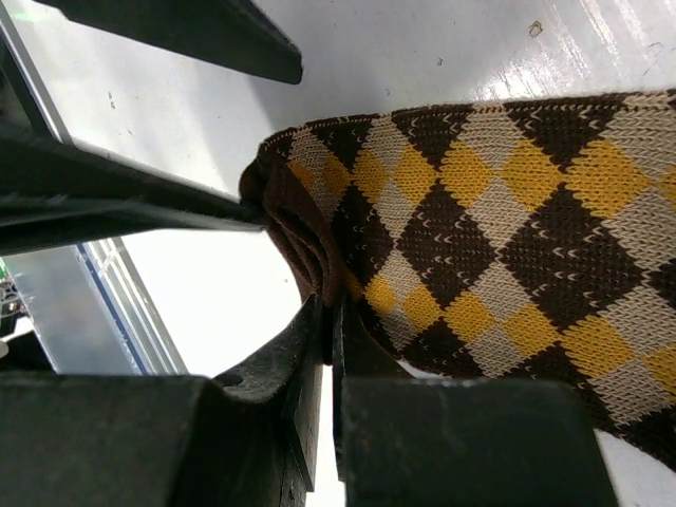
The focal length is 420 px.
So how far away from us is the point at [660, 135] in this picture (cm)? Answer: 7.1 centimetres
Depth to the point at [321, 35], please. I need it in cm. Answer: 12.4 centimetres
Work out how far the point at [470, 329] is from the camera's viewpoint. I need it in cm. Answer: 11.1 centimetres
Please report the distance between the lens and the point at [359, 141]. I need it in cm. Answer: 11.5 centimetres
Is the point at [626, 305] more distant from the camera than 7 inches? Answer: no
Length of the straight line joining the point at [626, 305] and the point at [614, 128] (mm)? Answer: 36 millimetres
